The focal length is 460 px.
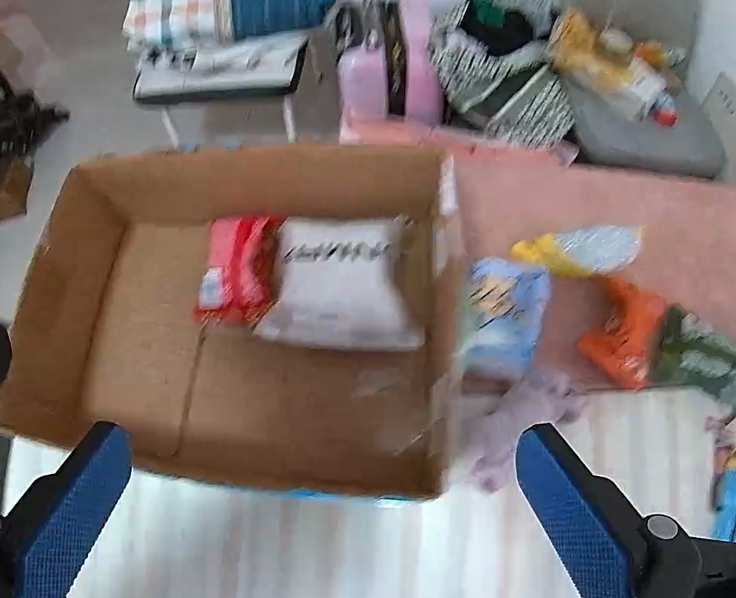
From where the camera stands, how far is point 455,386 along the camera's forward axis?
267mm

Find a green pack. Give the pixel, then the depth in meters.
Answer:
(703, 355), 0.330 meters

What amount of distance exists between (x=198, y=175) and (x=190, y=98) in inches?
29.67

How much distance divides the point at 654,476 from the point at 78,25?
299.6 cm

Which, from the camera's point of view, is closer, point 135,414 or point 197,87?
point 135,414

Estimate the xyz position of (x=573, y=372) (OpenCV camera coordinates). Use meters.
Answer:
(0.179, 0.063, 0.371)

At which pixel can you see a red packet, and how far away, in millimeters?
(232, 272), 376 millimeters

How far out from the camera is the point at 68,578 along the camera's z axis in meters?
0.067

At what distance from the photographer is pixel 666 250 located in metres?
0.414

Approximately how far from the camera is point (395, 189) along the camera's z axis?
392 millimetres

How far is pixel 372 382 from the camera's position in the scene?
36.9cm

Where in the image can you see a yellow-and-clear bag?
(582,246)

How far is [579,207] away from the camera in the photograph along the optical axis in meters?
0.435

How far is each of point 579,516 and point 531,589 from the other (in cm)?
30.0

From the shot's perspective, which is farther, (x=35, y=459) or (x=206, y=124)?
(x=206, y=124)

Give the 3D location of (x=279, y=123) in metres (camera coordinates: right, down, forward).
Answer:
(-0.286, -0.586, 1.454)

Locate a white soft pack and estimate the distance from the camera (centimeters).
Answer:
[342, 283], 34.2 centimeters

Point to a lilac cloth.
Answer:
[522,423]

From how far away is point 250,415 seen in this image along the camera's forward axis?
359 millimetres

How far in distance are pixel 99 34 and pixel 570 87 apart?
2.262m

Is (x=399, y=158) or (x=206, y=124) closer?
(x=399, y=158)

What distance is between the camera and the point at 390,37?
88.6 cm

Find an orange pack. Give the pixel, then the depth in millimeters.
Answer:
(624, 336), 349 millimeters
